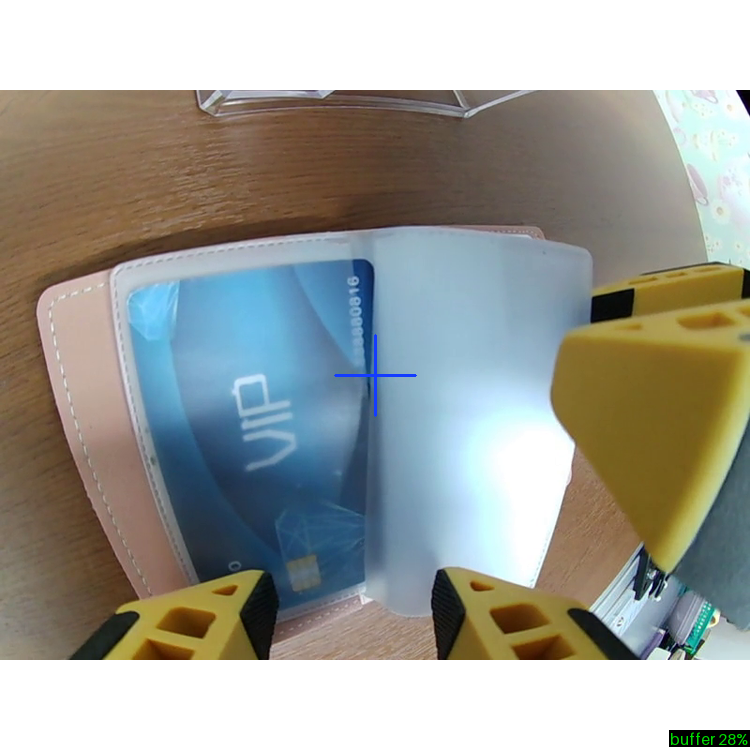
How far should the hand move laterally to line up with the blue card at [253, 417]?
2.4 cm to the left

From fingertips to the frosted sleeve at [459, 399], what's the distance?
5.0 cm

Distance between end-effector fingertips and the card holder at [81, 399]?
7.9 cm

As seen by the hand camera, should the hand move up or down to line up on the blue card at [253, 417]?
Up

